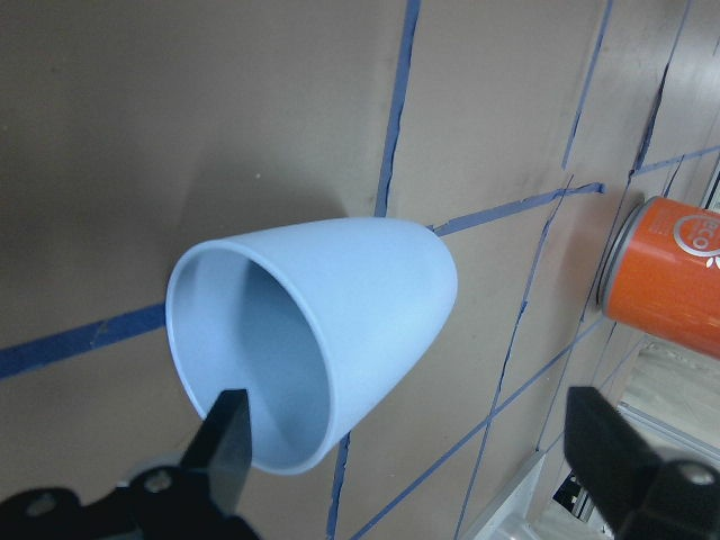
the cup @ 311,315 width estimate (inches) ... 4.0
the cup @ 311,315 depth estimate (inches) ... 5.8
